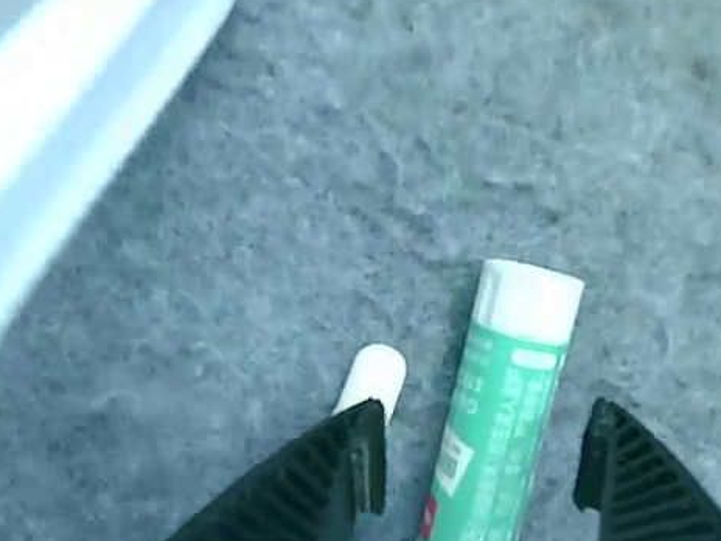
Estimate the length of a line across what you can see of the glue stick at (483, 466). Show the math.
Physical span ≈ 1.9 cm
Edge pixels: (439, 455), (532, 479)
Apparent span = √((532 − 439)² + (479 − 455)²) = 96 px
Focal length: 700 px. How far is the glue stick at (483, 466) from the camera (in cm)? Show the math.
Distance = focal length × physical span ÷ apparent span = 700 × 1.9 ÷ 96 = 13.9 cm
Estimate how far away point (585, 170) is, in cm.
14.4
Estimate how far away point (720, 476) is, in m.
0.150
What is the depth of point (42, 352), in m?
0.151
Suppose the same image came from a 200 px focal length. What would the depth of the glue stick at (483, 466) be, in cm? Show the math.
Distance = focal length × physical span ÷ apparent span = 200 × 1.9 ÷ 96 = 4.0 cm
